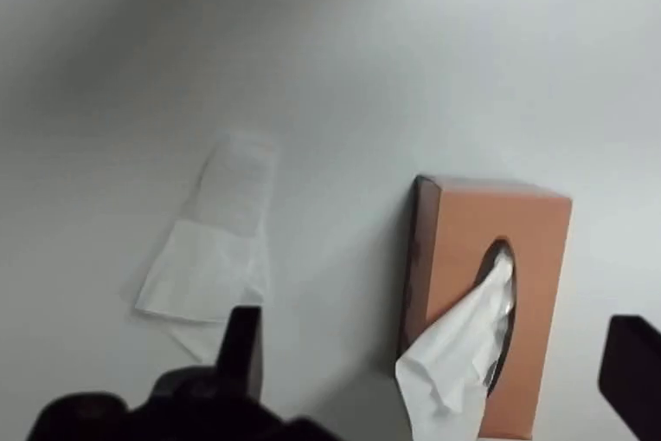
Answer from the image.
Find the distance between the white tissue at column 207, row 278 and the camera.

26.6 in.

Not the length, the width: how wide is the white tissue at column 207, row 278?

4.3 in.

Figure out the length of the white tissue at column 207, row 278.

9.0 in.

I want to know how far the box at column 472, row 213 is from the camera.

21.5 in.

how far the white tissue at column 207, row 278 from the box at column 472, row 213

11.4 in.

